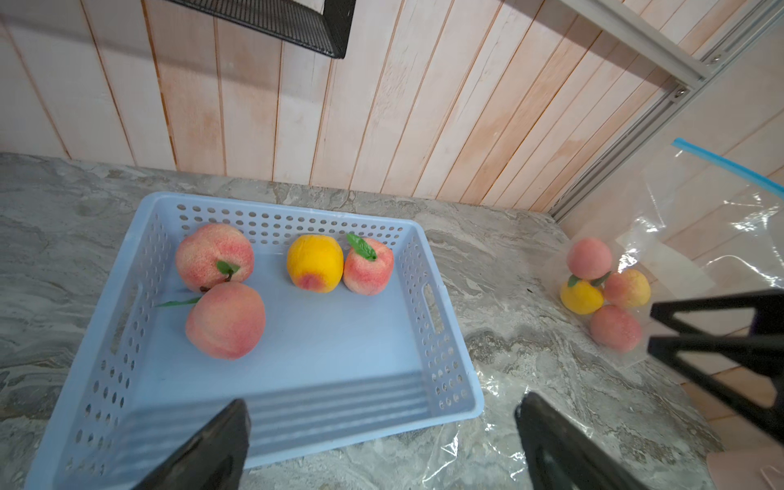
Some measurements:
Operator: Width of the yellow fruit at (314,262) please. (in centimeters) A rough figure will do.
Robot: 7 cm.
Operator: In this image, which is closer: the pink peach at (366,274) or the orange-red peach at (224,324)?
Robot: The orange-red peach.
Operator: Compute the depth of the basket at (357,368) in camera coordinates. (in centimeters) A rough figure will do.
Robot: 34 cm.
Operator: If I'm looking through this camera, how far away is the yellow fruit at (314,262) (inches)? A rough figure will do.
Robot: 13 in.
